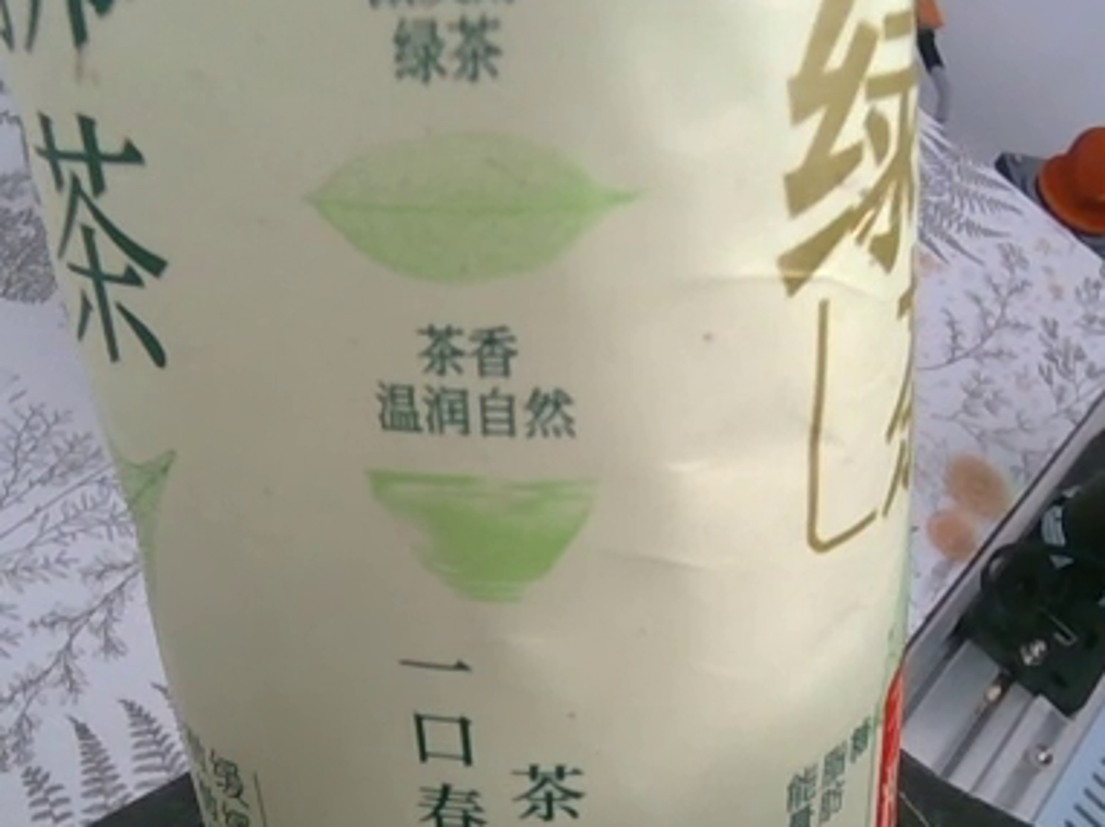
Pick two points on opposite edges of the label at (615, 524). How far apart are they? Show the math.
Physical size ≈ 4.9 cm
Edge pixels: (140, 524), (906, 524)
Apparent size = 906 - 140 = 766 px
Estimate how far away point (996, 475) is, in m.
0.611
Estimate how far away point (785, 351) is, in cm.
6.1
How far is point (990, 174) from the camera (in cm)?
75.3
